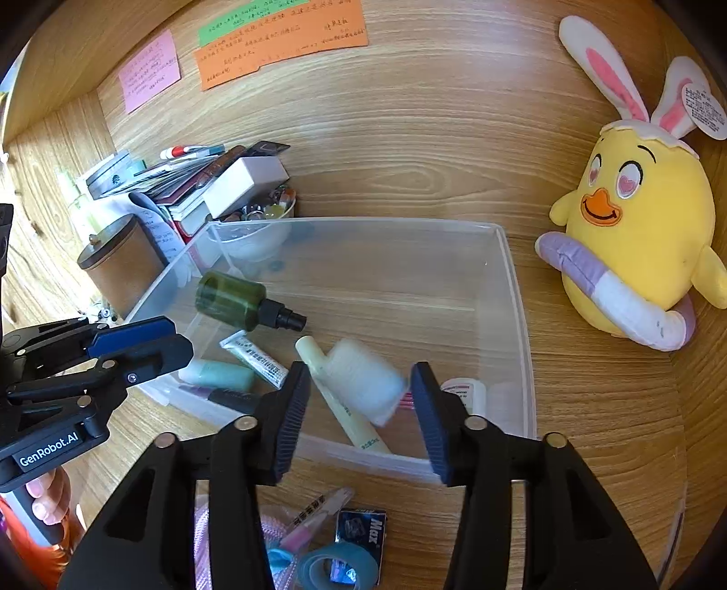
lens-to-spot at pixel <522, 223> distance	27 cm.
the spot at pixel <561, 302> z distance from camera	21 cm.
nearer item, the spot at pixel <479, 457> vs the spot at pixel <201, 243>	The spot at pixel <479, 457>.
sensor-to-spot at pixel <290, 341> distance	22 cm.
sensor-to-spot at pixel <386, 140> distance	25 cm.
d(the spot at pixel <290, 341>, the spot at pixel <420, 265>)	12 cm.
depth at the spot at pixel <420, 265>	22 cm.
